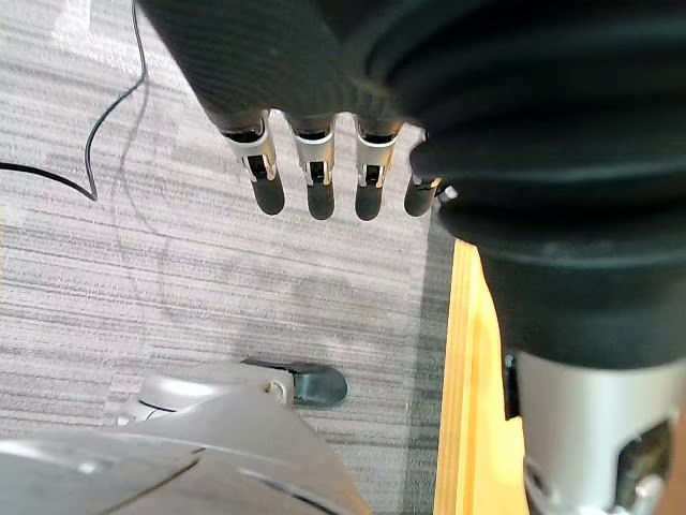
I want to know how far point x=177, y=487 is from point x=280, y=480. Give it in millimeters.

about 30 millimeters

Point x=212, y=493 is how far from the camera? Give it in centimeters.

about 7.5 centimeters

